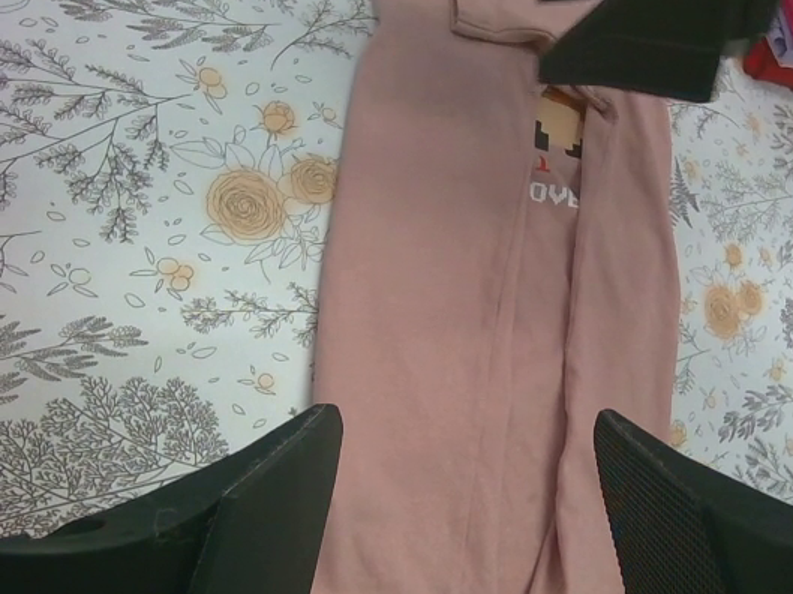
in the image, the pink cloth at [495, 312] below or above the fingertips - Above
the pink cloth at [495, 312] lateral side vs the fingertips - Right
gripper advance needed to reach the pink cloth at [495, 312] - 17.1 centimeters
